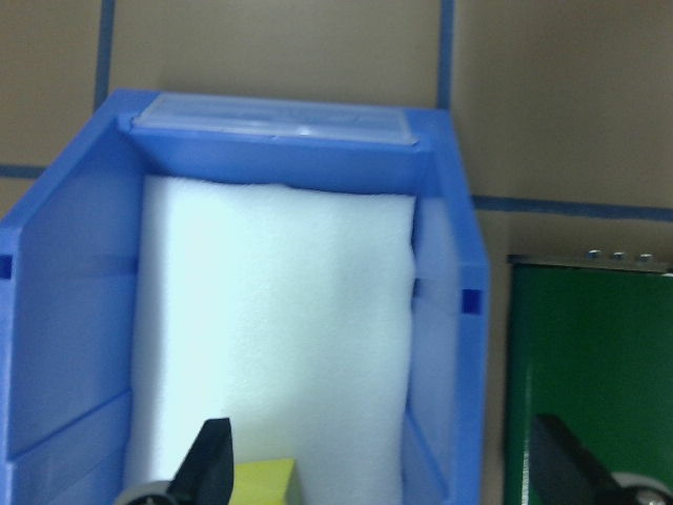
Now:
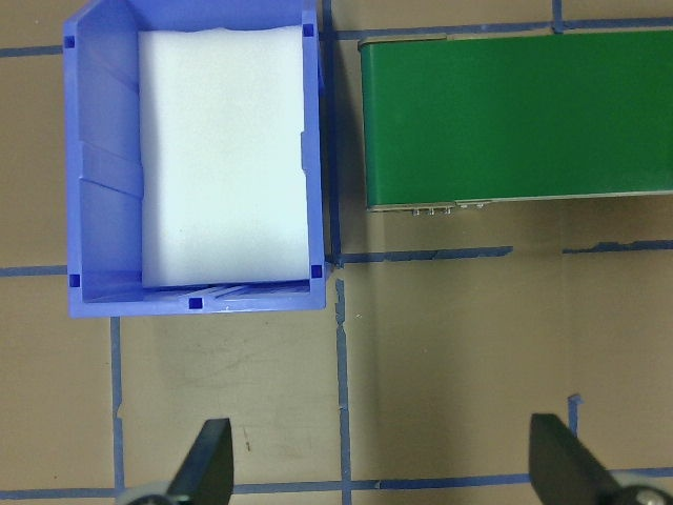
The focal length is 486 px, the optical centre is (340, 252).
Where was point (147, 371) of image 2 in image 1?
out of view
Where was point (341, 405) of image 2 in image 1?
out of view
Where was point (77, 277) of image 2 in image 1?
out of view
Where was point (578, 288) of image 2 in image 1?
out of view
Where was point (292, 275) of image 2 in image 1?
out of view
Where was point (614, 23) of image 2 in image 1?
out of view
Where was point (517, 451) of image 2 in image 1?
out of view
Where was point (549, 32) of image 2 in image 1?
out of view
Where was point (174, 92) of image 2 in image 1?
[192, 280]
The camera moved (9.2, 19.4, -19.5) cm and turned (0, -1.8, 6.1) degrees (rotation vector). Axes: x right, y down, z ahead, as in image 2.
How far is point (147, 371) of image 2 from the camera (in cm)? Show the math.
In image 1: out of view, so can't triangulate
Depth ≈ 52.4 cm
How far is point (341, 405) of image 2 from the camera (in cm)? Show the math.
In image 1: out of view, so can't triangulate
Depth ≈ 51.8 cm
